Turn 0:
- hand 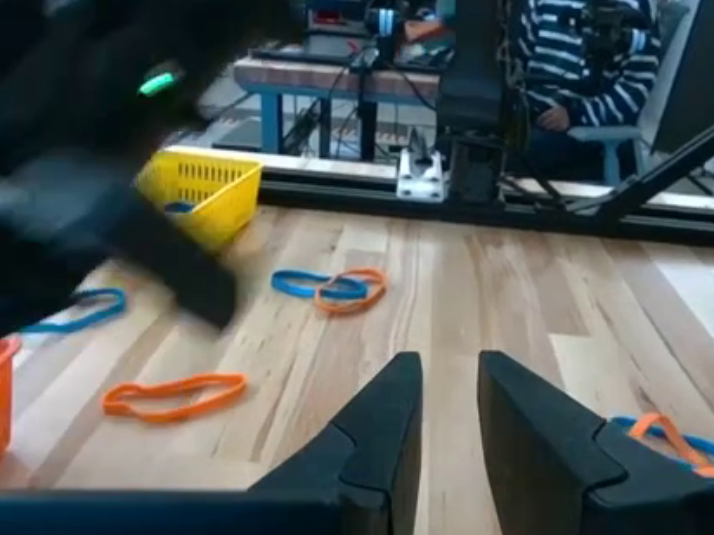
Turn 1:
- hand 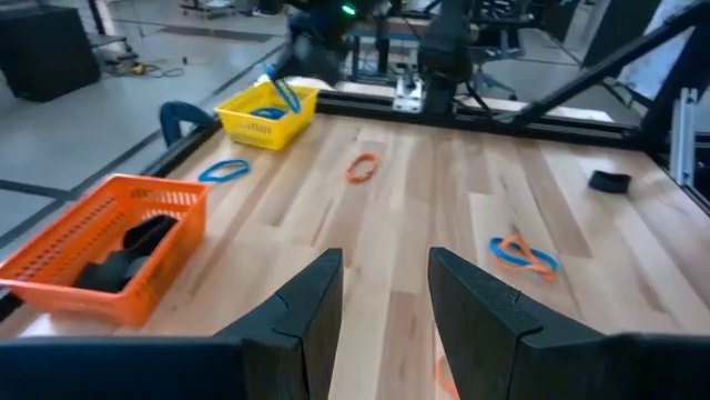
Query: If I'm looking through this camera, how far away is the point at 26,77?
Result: 2679 mm.
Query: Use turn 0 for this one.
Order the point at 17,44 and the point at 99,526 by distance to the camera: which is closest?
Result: The point at 99,526.
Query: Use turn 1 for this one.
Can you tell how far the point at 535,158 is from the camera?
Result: 579 mm.
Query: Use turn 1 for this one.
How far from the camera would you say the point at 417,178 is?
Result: 517 mm.
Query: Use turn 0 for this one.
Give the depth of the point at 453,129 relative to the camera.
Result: 557 mm.
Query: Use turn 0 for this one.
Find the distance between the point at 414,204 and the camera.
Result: 595 mm.
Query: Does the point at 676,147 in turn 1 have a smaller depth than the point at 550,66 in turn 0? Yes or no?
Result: Yes.
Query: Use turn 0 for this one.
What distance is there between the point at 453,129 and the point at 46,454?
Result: 434 mm.
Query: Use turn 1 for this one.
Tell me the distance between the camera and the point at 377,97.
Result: 720 mm.
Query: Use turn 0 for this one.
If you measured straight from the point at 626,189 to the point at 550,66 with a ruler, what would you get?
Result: 1143 mm.
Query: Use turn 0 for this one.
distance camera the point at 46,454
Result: 292 mm.
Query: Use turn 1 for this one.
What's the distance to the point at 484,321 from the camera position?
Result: 71 mm.
